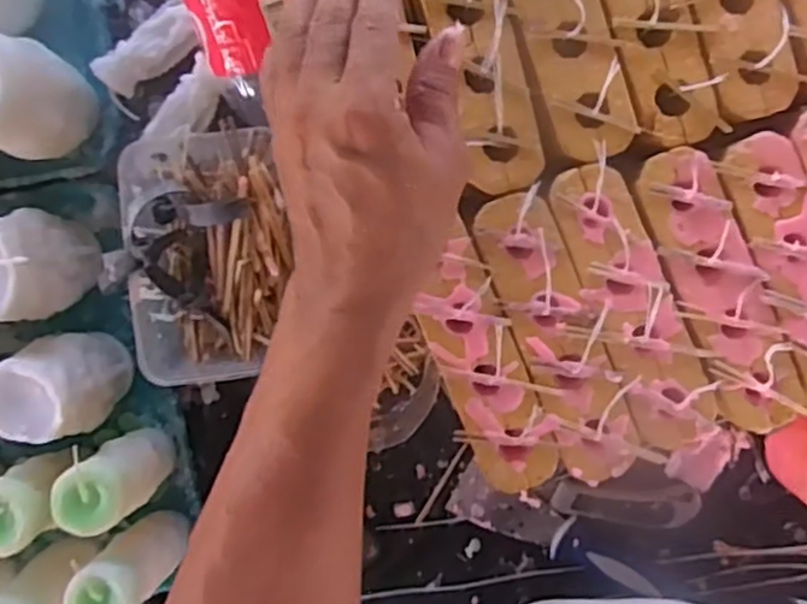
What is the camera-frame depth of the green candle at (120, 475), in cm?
59.7
